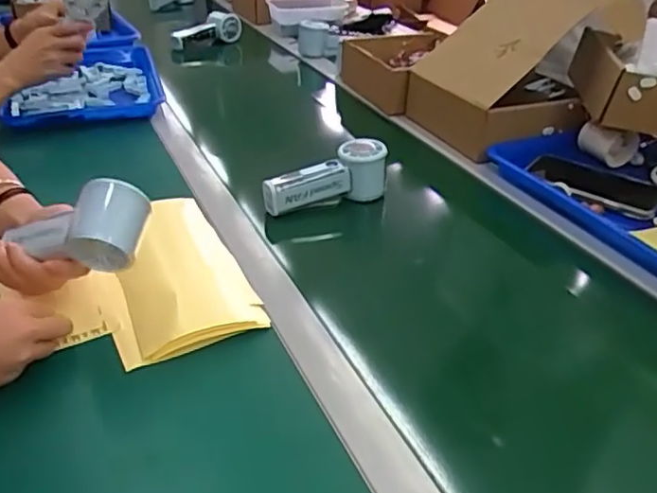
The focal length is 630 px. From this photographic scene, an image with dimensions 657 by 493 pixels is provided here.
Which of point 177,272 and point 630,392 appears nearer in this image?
point 177,272

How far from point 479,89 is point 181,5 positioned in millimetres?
847

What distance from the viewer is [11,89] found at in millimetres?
842

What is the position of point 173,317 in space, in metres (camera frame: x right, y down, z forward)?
(-0.131, 0.060, 0.523)

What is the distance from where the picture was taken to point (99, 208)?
494mm

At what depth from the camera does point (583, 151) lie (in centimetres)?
84.9

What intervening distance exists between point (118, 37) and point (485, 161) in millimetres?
768

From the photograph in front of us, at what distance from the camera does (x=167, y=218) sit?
67.7 centimetres

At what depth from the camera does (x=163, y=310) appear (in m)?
0.54

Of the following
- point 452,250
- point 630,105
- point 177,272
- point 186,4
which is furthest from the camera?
point 186,4

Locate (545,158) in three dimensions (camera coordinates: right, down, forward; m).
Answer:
(0.273, -0.111, 0.799)

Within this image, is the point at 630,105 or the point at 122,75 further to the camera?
the point at 122,75

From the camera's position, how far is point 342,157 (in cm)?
73.4

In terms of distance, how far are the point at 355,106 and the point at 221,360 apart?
2.219 feet

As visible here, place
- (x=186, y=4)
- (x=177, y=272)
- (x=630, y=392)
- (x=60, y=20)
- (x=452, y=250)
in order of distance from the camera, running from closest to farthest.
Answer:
(x=177, y=272) → (x=60, y=20) → (x=630, y=392) → (x=452, y=250) → (x=186, y=4)

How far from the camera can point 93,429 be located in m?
0.45

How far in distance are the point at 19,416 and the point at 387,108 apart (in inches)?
28.84

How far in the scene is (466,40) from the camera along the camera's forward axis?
986mm

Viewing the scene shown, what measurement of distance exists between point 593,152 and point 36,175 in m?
0.77

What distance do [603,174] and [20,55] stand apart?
0.80 meters

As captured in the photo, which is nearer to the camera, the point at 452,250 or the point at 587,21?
the point at 587,21

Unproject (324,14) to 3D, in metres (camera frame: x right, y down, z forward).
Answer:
(-0.010, -0.507, 1.366)

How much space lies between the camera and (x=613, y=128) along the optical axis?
2.608 feet
